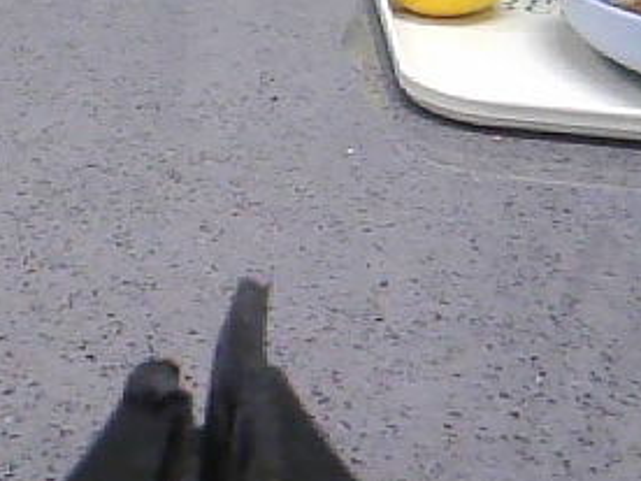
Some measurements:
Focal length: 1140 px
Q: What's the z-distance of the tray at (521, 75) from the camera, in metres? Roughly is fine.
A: About 0.51 metres
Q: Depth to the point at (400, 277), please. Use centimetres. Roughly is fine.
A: About 33 centimetres
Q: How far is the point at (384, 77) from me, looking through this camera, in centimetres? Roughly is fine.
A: About 49 centimetres
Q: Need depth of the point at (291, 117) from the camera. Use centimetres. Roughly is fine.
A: About 43 centimetres
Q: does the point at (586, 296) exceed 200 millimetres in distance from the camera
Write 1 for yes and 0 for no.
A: 1
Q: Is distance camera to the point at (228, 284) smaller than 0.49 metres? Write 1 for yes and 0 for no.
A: 1
